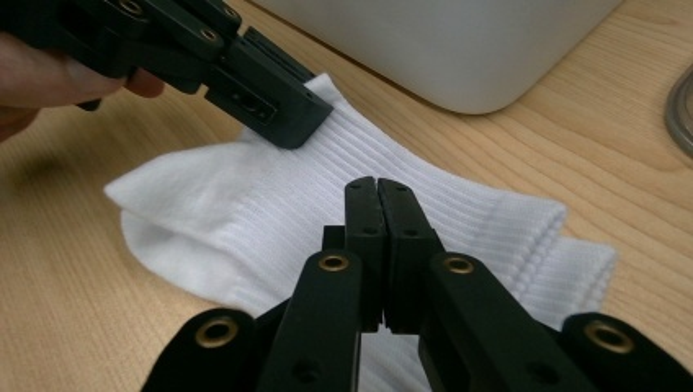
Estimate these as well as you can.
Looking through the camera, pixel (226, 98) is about 5.4 in away.
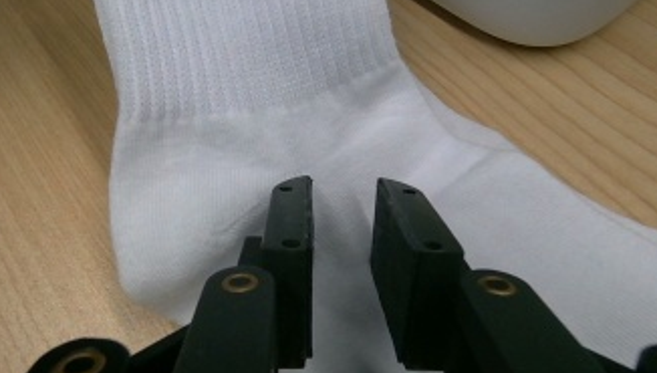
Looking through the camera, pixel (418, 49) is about 5.9 in away.
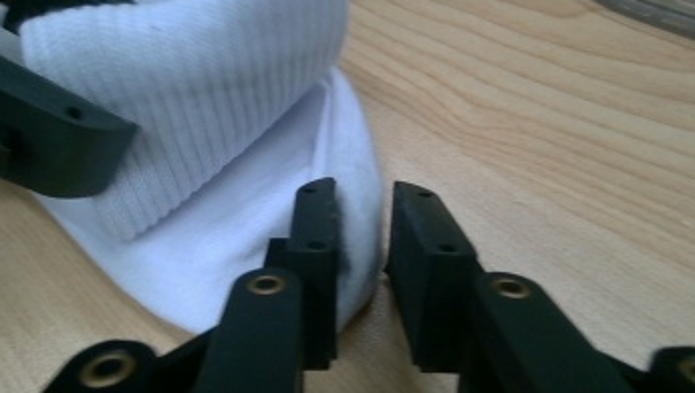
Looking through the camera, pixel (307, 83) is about 4.3 in away.
